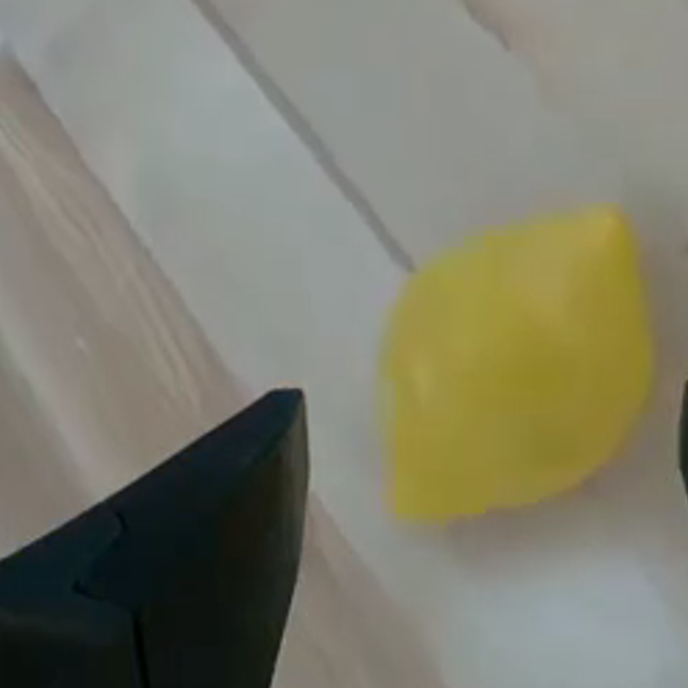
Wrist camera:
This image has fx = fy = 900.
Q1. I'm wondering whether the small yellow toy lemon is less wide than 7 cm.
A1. yes

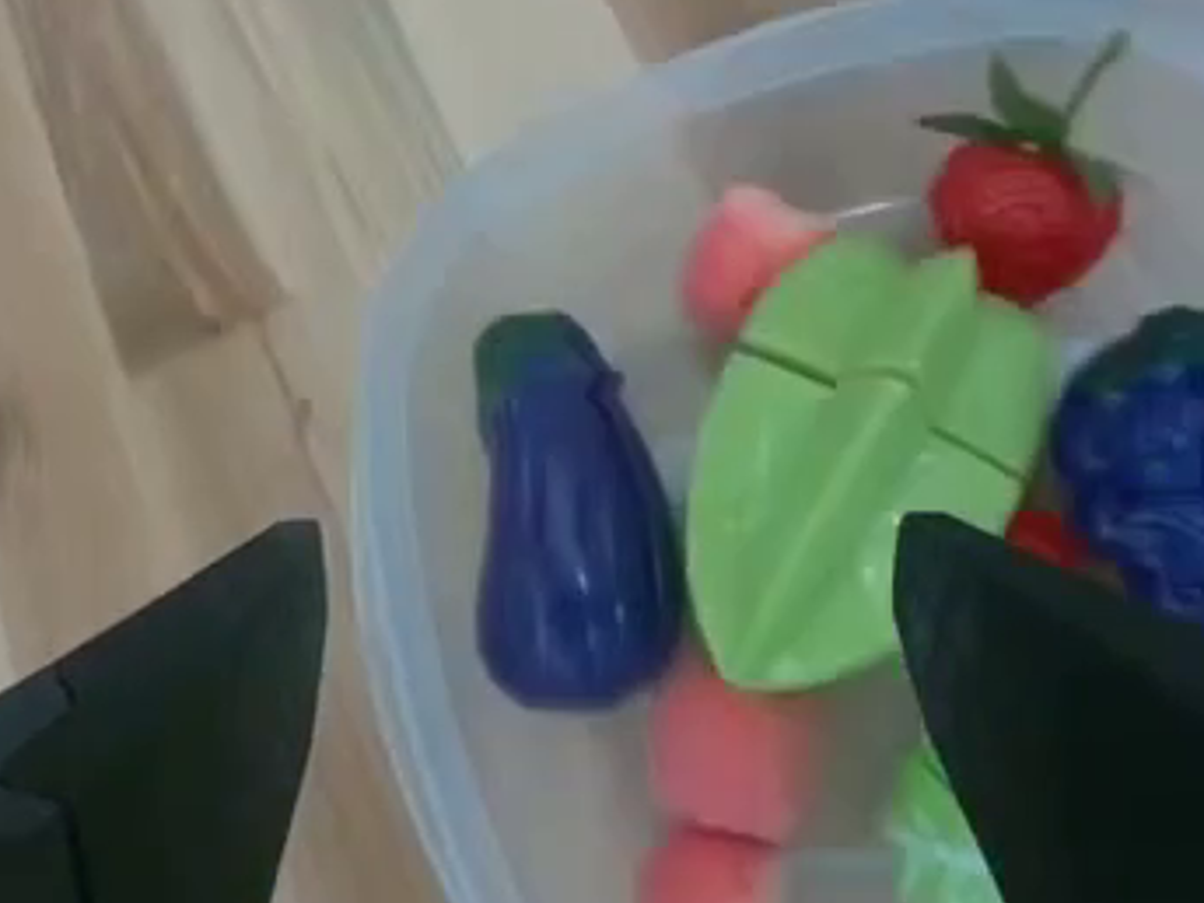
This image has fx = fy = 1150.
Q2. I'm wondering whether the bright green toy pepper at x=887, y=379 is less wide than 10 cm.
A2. yes

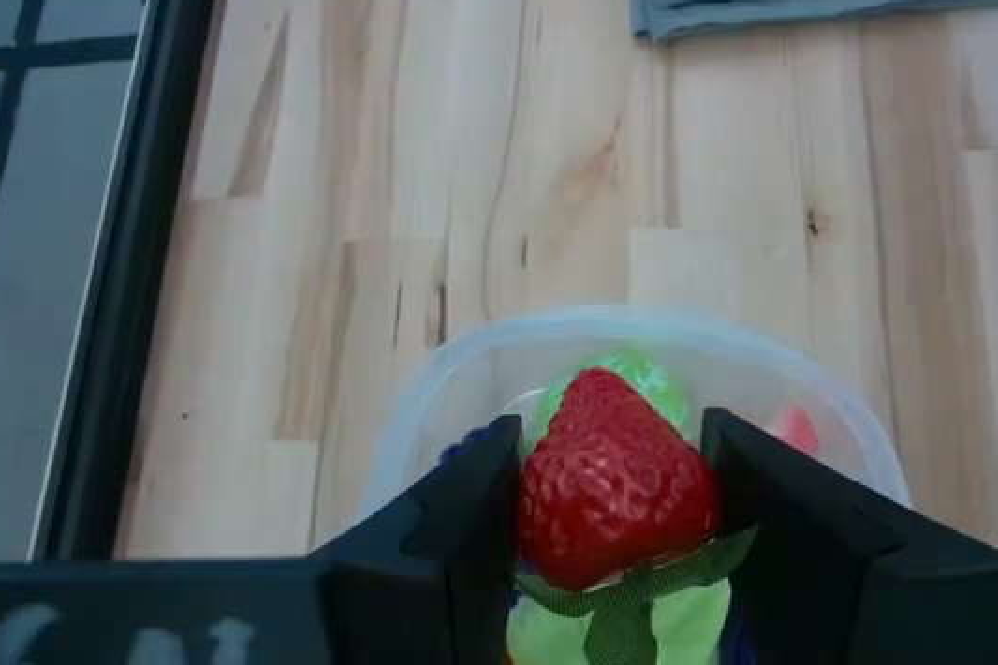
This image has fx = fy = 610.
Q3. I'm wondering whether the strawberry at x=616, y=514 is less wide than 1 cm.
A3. no

